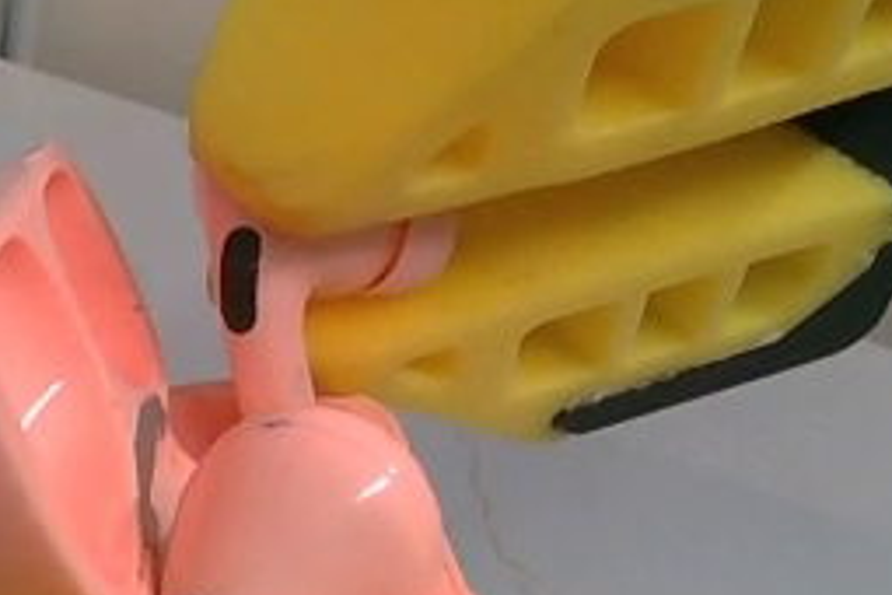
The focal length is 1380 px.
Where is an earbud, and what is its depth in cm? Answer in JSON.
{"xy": [309, 530], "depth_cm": 6.9}
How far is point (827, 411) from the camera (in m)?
0.546
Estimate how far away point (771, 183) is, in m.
0.125
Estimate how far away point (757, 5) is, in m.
0.097
